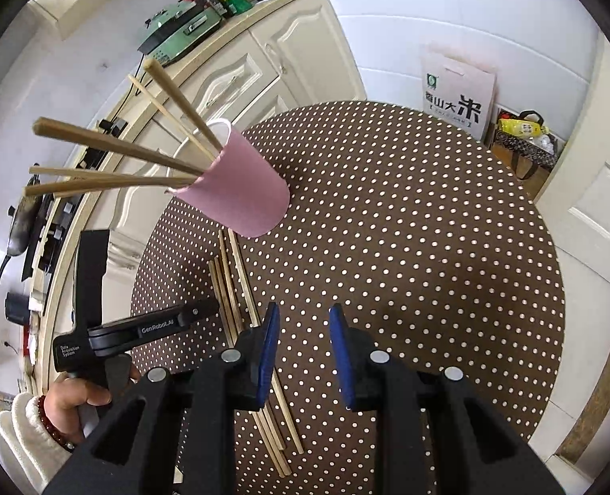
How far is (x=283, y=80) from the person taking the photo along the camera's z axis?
2.364ft

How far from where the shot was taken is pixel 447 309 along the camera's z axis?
170 mm

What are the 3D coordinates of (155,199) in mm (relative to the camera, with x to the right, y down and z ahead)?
(-450, -146, 633)

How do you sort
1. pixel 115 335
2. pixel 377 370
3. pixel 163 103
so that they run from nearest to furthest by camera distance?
pixel 377 370, pixel 115 335, pixel 163 103

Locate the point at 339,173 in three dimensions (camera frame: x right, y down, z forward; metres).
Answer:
(0.036, -0.079, 0.255)

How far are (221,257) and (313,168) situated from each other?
149mm

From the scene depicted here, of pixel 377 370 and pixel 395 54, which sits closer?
pixel 377 370

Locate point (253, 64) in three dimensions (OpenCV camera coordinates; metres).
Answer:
(-0.163, -0.578, 0.609)

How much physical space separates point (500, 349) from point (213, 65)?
83.0cm

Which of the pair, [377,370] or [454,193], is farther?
[454,193]

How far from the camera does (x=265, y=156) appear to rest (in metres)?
0.313

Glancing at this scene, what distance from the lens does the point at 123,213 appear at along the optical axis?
0.570 meters

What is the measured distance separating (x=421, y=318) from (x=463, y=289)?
0.043 meters

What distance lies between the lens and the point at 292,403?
18.7 centimetres

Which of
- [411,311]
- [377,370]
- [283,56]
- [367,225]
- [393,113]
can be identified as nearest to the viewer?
[377,370]

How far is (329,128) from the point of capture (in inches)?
11.31

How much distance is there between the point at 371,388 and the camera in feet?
0.217

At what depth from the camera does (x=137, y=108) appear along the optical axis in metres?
0.524

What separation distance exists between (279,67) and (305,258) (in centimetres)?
77.6

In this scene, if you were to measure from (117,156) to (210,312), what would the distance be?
0.562 meters

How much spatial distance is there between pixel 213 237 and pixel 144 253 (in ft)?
0.575

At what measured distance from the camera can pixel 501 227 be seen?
0.171 metres

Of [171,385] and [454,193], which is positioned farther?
[454,193]
